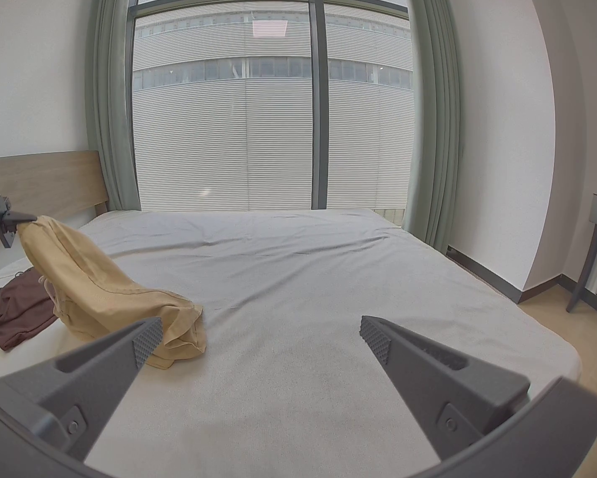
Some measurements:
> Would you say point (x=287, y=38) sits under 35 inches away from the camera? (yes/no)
No.
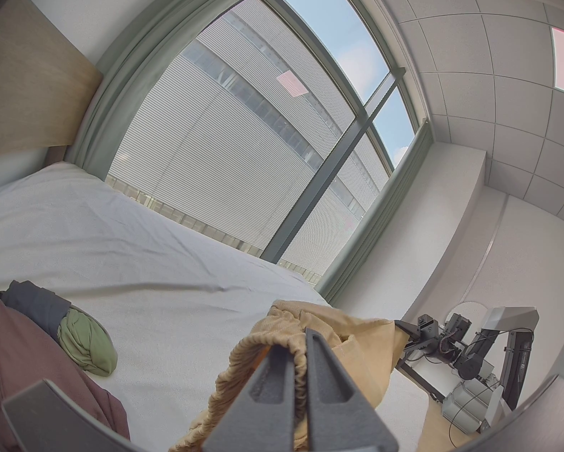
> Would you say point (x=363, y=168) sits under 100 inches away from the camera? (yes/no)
Yes.
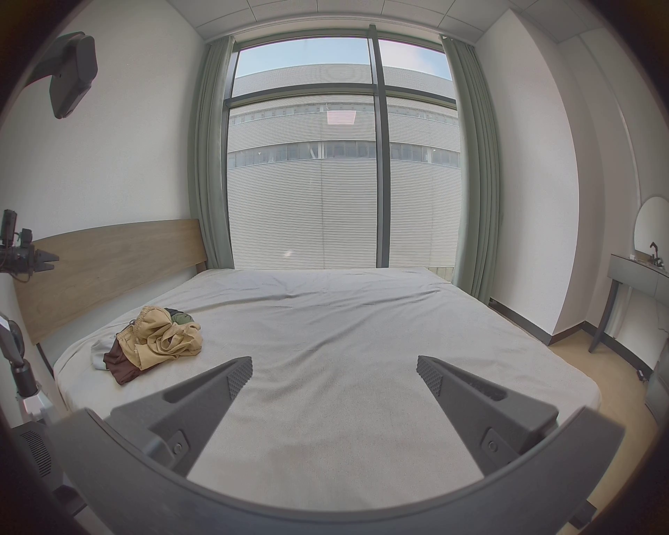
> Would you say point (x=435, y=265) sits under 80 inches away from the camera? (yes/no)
Yes.
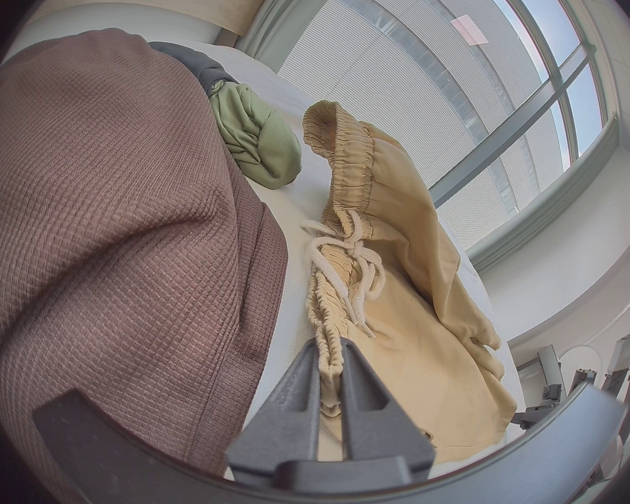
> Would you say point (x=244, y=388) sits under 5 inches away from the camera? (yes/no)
Yes.
